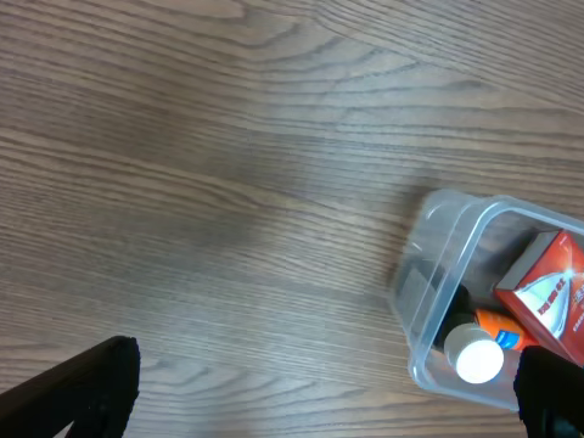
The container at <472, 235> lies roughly 16.0 cm from the fingertips.
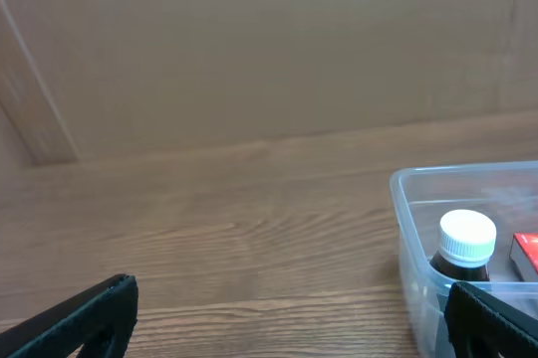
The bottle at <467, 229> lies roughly 13.4 cm from the fingertips.
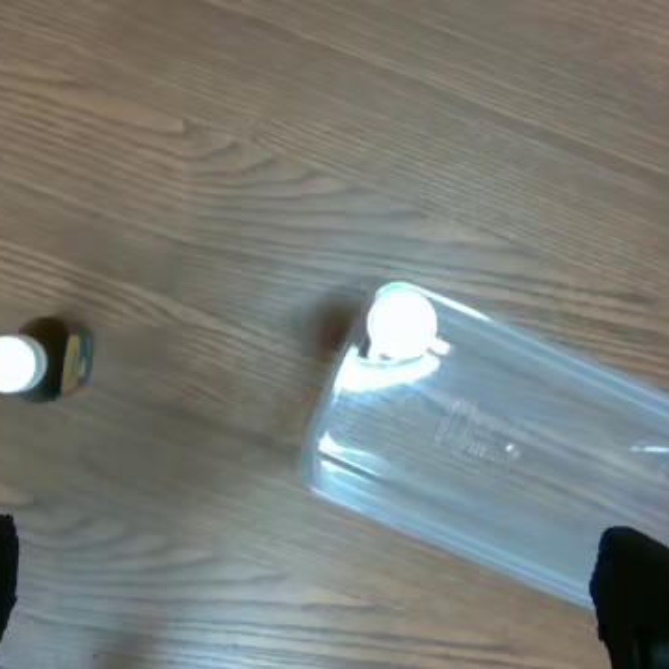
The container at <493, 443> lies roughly 38.5 cm from the fingertips.
